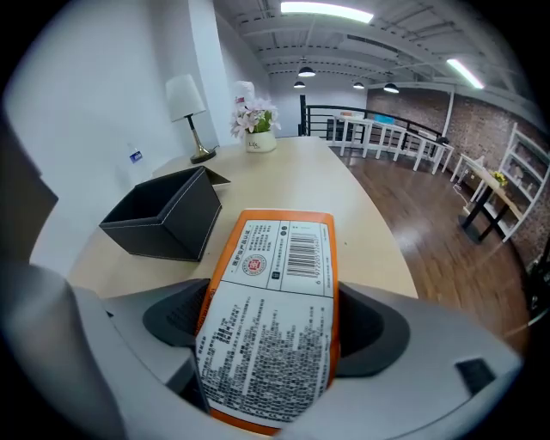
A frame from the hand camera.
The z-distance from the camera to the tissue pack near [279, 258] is 8.9 cm.
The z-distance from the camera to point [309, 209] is 22.3 cm.
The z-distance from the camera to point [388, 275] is 12.3 cm.
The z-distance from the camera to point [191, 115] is 39.3 cm.
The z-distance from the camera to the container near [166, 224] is 11.7 cm.
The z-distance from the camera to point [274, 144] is 48.9 cm.
